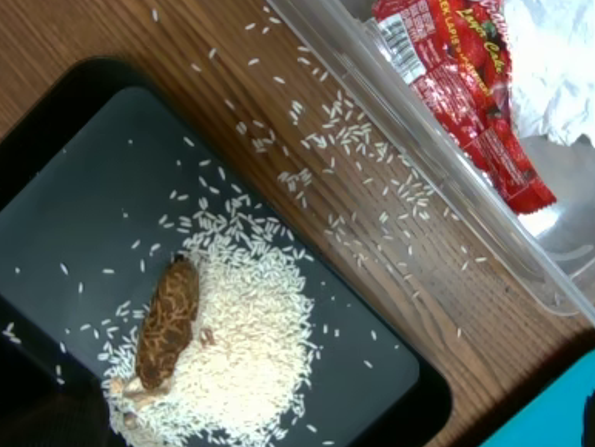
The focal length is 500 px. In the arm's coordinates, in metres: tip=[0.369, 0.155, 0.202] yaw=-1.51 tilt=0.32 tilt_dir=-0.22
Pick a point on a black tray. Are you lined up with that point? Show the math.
Black tray: pixel (2, 227)
Where the gripper would land: (316, 233)
Offset right in the image ≈ -0.178 m
Offset up in the image ≈ 0.004 m
Image right, in the arm's axes = (cos(yaw), sin(yaw)) = (cos(-1.51), sin(-1.51)) = (0.061, -0.998)
Image up, in the arm's axes = (-sin(yaw), cos(yaw)) = (0.998, 0.061)
Move = offset right · image right + offset up · image up = -0.178 · (0.061, -0.998) + 0.004 · (0.998, 0.061) = (-0.007, 0.178) m
Target = tip + move = (0.369, 0.155) + (-0.007, 0.178) = (0.362, 0.333) m
Distance to move = √((-0.007)² + 0.178²) = 0.178 m
Lined up (within 0.02 m)? 0.178 ≥ 0.02, so no
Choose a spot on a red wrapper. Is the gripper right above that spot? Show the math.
Red wrapper: pixel (441, 19)
Where the gripper would land: (316, 233)
Offset right in the image ≈ 0.060 m
Offset up in the image ≈ 0.114 m
Image right, in the arm's axes = (cos(yaw), sin(yaw)) = (cos(-1.51), sin(-1.51)) = (0.061, -0.998)
Image up, in the arm's axes = (-sin(yaw), cos(yaw)) = (0.998, 0.061)
Move = offset right · image right + offset up · image up = 0.060 · (0.061, -0.998) + 0.114 · (0.998, 0.061) = (0.117, -0.053) m
Target = tip + move = (0.369, 0.155) + (0.117, -0.053) = (0.486, 0.102) m
Distance to move = √(0.117² + (-0.053)²) = 0.128 m
Lined up (within 0.02 m)? 0.128 ≥ 0.02, so no
